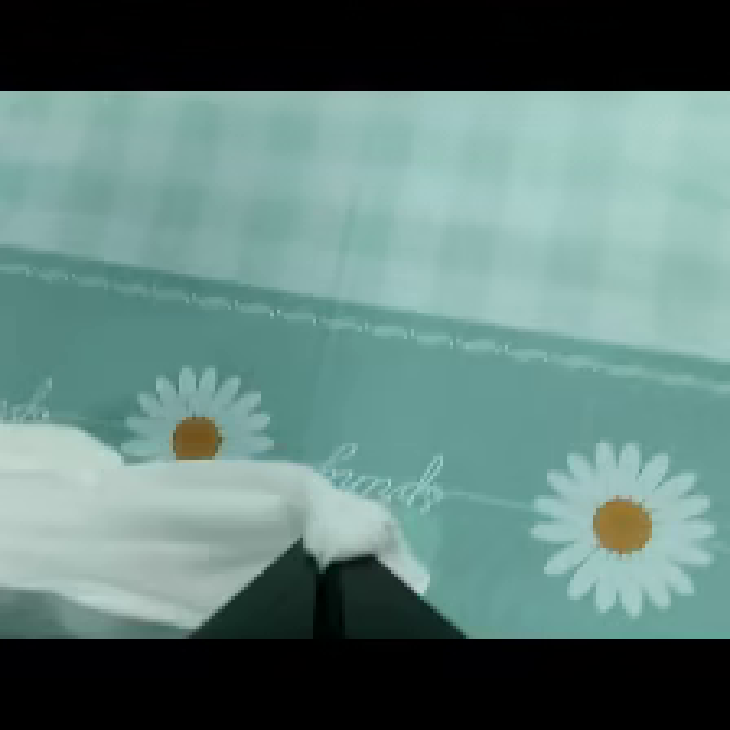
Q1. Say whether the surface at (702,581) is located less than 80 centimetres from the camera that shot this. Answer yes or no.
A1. yes

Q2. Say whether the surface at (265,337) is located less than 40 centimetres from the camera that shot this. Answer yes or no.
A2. no

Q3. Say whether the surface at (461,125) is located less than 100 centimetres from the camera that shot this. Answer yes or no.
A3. yes

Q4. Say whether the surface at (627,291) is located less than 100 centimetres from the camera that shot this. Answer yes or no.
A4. yes

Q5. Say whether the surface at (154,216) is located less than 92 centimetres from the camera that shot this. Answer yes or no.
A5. yes

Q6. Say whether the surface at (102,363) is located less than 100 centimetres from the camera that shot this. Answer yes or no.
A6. yes

